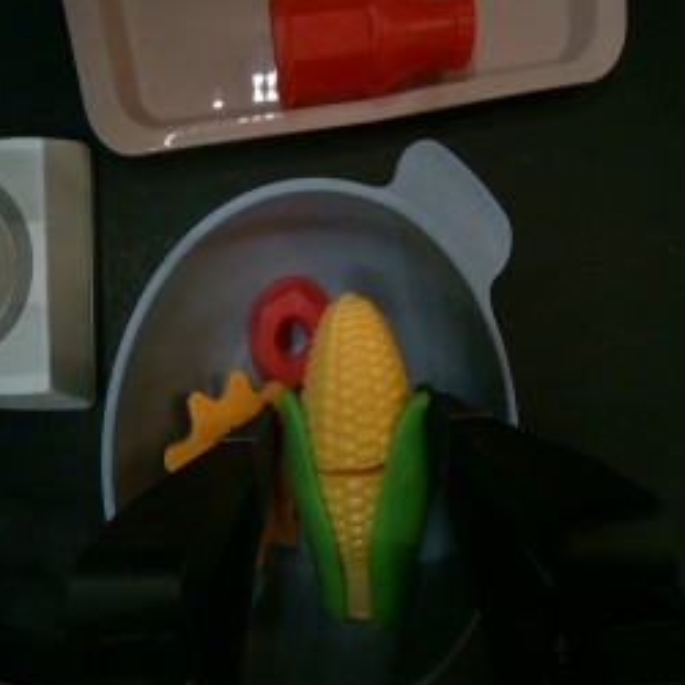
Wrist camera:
Q: How far does the camera sit from the grey bowl at (154, 310)? No need to be exact.
A: About 0.13 m.
Q: How far does the camera sit from the black tabletop at (576, 256)? No need to be exact.
A: About 0.19 m.
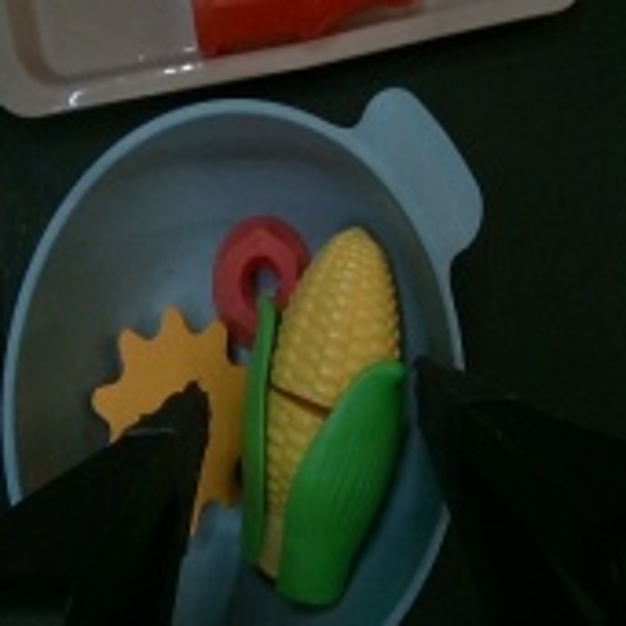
Q: How far does the camera sit from the pink tray at (53, 38)? No need to be exact.
A: About 0.21 m.
Q: How far does the camera sit from point (34, 400)? No need to be exact.
A: About 0.16 m.
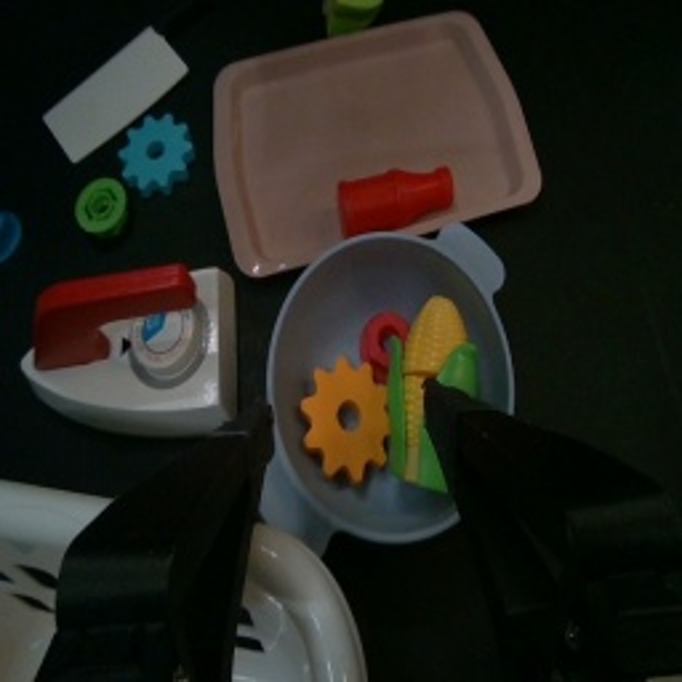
Q: How far does the camera sit from point (214, 238)? No need to be exact.
A: About 0.30 m.
Q: How far does the camera sit from point (390, 552)? No need to be exact.
A: About 0.24 m.
